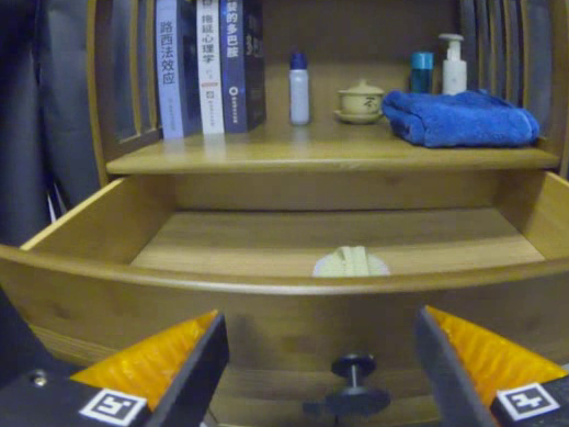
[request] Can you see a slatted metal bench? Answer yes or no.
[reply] No
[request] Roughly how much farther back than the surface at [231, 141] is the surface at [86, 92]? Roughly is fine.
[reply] 122 millimeters farther.
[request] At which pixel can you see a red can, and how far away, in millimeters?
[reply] I can't answer that: there isn't a red can in the photo.
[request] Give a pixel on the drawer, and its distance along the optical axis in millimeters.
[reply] [338, 300], 172 millimeters
